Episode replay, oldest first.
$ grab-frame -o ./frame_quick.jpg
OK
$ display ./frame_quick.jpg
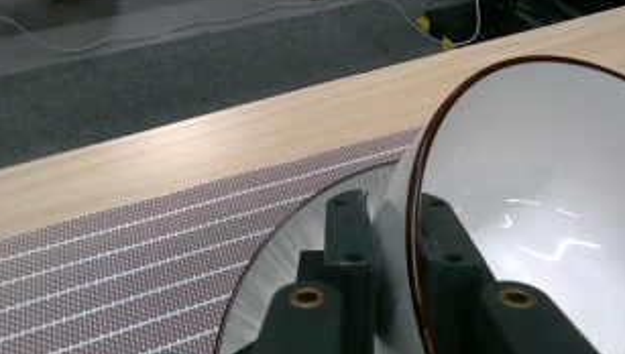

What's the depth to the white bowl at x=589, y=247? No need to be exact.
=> The white bowl at x=589, y=247 has a depth from the camera of 164 millimeters.
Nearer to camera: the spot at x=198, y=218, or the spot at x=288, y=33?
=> Of the spot at x=198, y=218 and the spot at x=288, y=33, the lower depth value goes to the spot at x=198, y=218.
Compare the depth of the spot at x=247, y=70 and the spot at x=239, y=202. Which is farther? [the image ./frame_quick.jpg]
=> Between the spot at x=247, y=70 and the spot at x=239, y=202, the object deeper in the scene is the spot at x=247, y=70.
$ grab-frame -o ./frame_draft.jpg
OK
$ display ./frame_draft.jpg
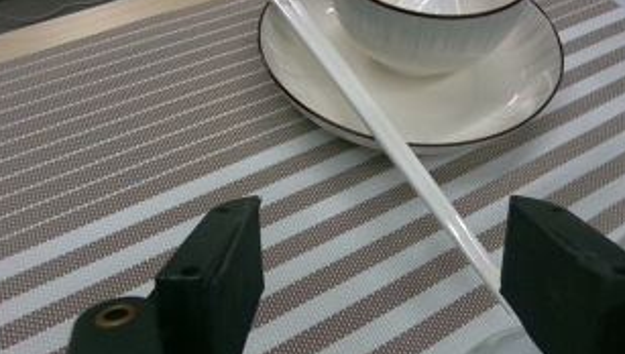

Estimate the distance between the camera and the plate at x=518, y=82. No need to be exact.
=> The plate at x=518, y=82 is at a depth of 269 millimeters.
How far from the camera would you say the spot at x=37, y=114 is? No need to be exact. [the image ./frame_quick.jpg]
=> The spot at x=37, y=114 is at a depth of 1215 millimeters.
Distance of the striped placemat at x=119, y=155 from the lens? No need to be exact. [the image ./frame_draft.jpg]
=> From the lens, the striped placemat at x=119, y=155 is about 257 millimeters away.
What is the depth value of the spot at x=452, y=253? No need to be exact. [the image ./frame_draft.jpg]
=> The z-distance from the camera to the spot at x=452, y=253 is 216 millimeters.
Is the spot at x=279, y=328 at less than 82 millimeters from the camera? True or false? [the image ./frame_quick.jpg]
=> true
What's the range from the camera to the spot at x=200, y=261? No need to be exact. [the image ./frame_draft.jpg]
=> Seen from the camera, the spot at x=200, y=261 lies at a depth of 75 millimeters.
